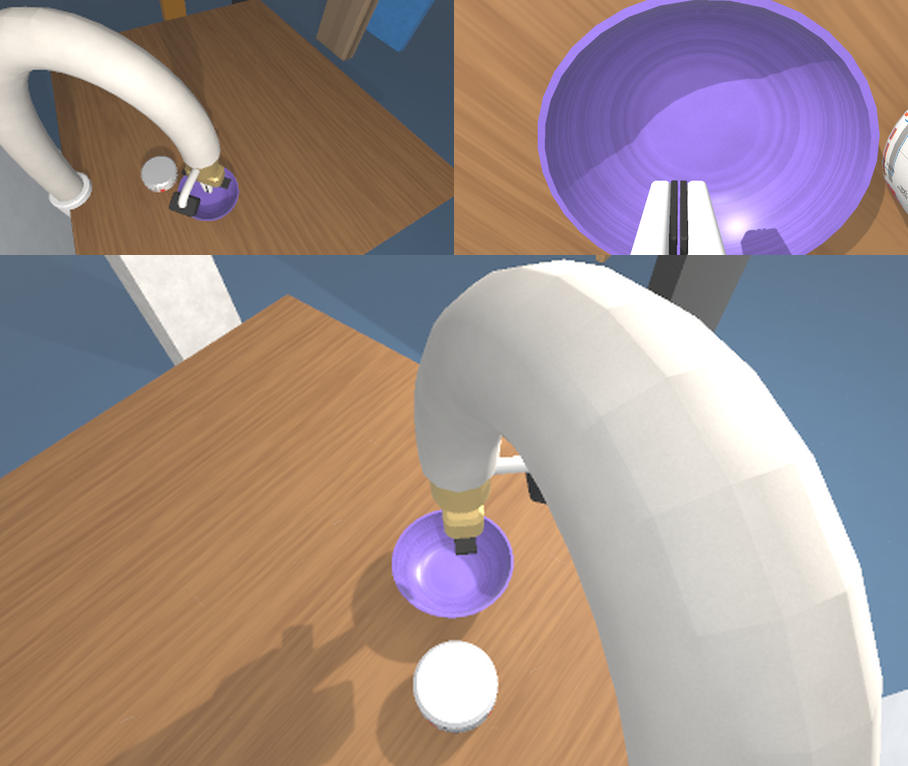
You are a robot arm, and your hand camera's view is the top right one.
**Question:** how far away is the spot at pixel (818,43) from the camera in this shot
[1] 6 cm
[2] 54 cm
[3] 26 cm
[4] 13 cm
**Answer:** 4

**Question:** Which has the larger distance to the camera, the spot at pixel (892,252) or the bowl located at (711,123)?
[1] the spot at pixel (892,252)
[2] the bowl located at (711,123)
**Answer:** 1

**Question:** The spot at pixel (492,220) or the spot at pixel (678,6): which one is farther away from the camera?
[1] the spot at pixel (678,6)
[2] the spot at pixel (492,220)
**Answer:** 2

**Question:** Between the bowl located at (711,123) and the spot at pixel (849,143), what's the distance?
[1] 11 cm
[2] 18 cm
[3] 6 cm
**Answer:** 3

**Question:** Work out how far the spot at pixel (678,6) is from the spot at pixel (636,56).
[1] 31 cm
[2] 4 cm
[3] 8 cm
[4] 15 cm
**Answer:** 2

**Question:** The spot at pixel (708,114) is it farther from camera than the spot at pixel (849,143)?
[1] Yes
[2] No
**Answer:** 1

